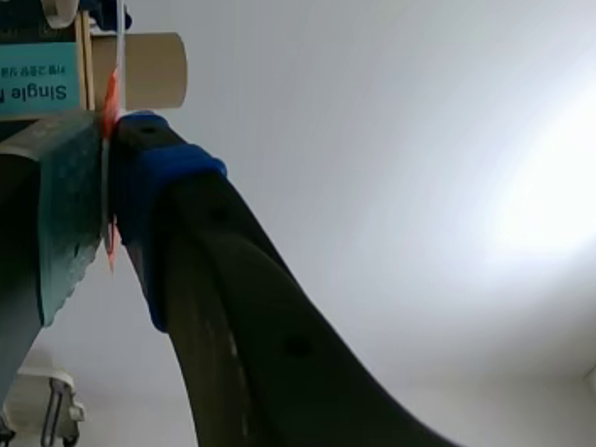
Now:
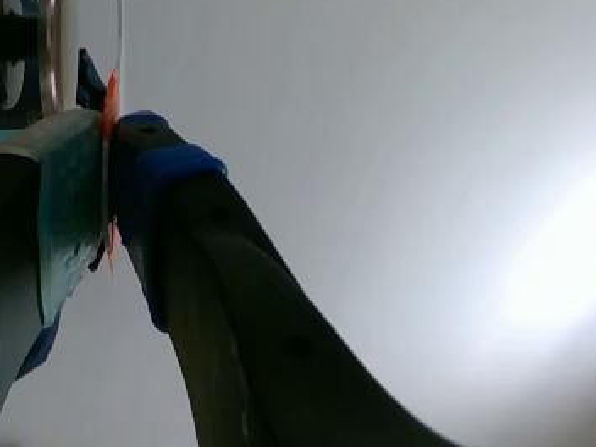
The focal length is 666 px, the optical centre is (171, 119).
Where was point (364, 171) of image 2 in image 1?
[385, 82]
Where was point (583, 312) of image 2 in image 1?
out of view
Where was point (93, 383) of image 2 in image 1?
[116, 293]
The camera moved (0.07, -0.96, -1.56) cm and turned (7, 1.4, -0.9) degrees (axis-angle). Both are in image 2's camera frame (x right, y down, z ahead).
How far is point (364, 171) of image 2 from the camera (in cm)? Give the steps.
Same point in image 1: (385, 82)
Lens distortion: small
Without the rotation = (385, 82) rotated by (-7, -1.4, 0.9) degrees = (367, 167)
Shift in y = 167 − 171 = -4 px, too small to triangulate
Estimated depth ≈ 127.8 cm
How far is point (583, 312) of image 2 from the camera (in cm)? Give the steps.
Same point in image 1: out of view, so can't triangulate
Estimated depth ≈ 160.8 cm
